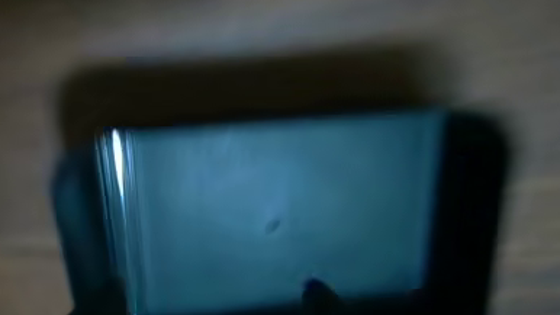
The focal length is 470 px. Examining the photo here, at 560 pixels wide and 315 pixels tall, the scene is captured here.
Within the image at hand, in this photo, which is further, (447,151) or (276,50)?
(447,151)

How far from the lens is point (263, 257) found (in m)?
0.240

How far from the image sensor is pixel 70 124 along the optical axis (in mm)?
198

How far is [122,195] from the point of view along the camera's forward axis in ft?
0.690

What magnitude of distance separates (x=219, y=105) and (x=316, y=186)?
0.062m

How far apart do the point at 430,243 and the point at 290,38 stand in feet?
0.421

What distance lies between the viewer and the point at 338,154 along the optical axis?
0.228 metres

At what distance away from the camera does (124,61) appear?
0.637 ft

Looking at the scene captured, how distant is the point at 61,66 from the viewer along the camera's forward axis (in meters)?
0.190

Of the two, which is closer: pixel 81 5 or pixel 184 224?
pixel 81 5

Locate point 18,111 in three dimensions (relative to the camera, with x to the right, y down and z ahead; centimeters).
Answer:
(-11.5, -2.0, 19.2)

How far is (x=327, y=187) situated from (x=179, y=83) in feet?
0.285

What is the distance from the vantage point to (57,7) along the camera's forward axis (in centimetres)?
18.1

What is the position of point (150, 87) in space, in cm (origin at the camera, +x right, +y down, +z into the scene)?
(-5.7, -3.1, 20.0)

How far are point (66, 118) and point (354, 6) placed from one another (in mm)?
136

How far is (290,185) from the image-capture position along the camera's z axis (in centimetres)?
22.9

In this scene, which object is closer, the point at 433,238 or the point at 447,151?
the point at 447,151

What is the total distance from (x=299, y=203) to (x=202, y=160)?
0.053m

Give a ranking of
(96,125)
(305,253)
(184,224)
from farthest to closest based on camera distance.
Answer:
(305,253), (184,224), (96,125)

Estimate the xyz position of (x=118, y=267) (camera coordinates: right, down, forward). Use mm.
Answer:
(-78, 53, 221)

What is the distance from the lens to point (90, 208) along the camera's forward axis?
0.197 meters

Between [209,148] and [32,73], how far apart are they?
0.085 metres

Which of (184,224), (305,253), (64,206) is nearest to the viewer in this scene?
(64,206)
